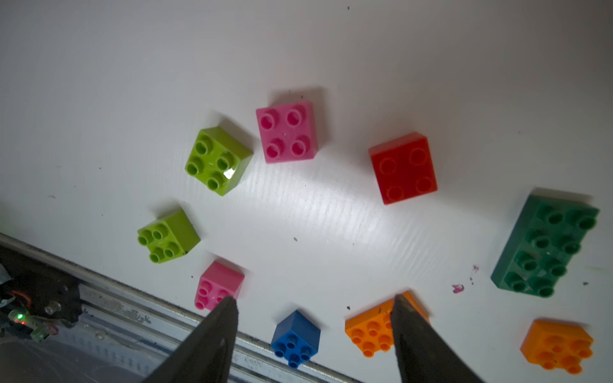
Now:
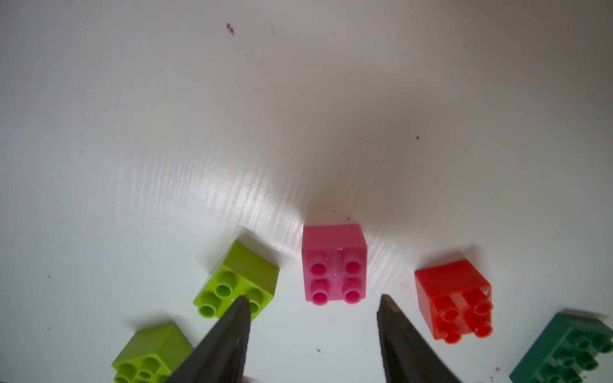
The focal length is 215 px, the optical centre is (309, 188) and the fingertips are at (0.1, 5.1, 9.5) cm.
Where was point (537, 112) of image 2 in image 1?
out of view
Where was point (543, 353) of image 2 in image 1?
[518, 239]
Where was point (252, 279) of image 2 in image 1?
[225, 145]
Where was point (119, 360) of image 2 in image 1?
[141, 229]
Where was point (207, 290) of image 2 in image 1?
[193, 155]
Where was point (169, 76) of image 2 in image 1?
out of view
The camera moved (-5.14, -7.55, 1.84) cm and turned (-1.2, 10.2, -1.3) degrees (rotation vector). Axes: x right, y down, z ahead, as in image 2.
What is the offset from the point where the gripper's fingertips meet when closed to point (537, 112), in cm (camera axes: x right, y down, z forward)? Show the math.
Same point in image 1: out of view, so can't triangulate
Estimated depth ≈ 10.8 cm
Right of the camera ≈ 11.5 cm
Down from the camera ≈ -3.6 cm
From the fingertips = (right, down, depth) - fingertips = (11.5, -3.6, 10.8) - (0.1, 5.1, 9.5) = (11.4, -8.7, 1.3) cm
Between the fingers? no
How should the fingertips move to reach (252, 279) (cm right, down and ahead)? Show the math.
Same point in image 1: (225, 145)
Lens distortion: small
With the camera's turn undone = (225, 145) rotated by (1.2, -10.2, 1.3) degrees = (178, 134)
Parallax in y = 134 - 279 = -145 px
Pixels from centre = 134 - 188 = -54 px
Depth = (focal length * move down - pixels from centre * move ahead) / parallax = (215 * (-7.55) - (-54) * 1.84) / (-145) = (-1623.25 - (-99.36)) / (-145) = -1523.89 / (-145) = 10.5 cm
Right of the camera ≈ -2.8 cm
Down from the camera ≈ 4.1 cm
From the fingertips = (right, down, depth) - fingertips = (-2.8, 4.1, 10.5) - (0.1, 5.1, 9.5) = (-2.9, -1.0, 1.0) cm
Between the fingers? maybe
